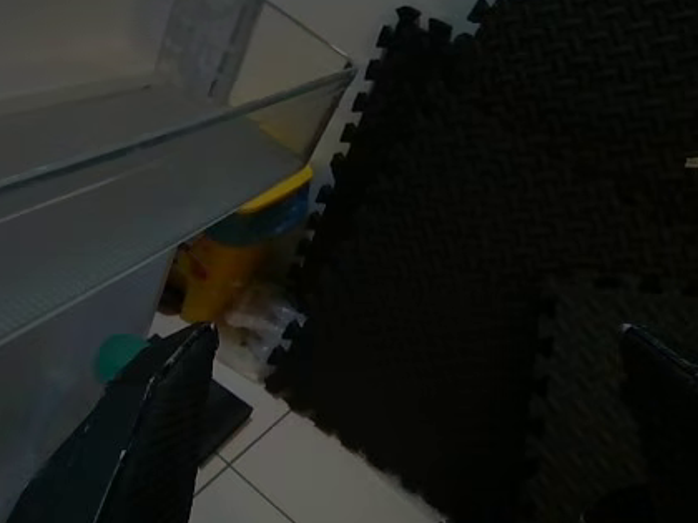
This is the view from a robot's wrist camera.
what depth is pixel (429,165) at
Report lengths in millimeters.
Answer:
948 mm
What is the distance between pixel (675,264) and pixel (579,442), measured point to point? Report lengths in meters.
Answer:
0.261 m
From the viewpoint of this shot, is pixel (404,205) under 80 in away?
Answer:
yes
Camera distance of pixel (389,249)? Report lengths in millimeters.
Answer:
989 mm
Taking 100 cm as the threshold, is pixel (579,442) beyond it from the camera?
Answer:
no
